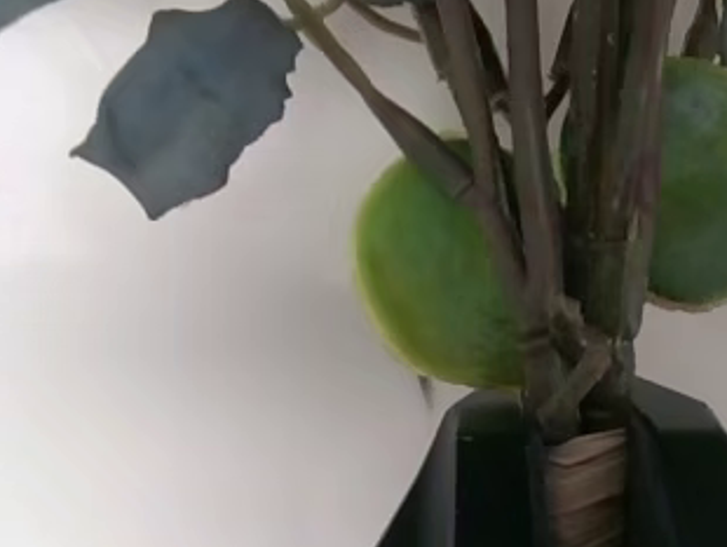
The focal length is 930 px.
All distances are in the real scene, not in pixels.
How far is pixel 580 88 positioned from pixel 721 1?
0.04 metres

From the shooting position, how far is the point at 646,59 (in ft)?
0.28

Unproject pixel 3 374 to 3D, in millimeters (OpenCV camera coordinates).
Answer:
(-48, 14, 128)

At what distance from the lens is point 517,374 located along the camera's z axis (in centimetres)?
9.1

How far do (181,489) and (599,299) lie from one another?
6.6 centimetres

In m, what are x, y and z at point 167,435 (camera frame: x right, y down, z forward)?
(-0.026, 0.022, 0.126)

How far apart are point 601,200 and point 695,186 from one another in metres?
0.01

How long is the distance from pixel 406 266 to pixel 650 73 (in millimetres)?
31

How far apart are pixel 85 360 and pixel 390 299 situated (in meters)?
0.05

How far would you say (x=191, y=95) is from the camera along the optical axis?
104 millimetres

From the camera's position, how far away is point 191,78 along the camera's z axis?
4.11 inches

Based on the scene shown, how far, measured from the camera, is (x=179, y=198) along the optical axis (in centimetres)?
10.4

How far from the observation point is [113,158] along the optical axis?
0.343 ft

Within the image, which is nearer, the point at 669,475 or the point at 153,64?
the point at 669,475

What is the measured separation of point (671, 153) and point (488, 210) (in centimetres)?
1.9

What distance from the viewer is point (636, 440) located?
0.08 metres

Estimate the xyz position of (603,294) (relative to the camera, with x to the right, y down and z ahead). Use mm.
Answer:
(23, 2, 86)

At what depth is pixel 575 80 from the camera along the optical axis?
0.09 metres

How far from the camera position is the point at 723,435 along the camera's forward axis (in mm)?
79
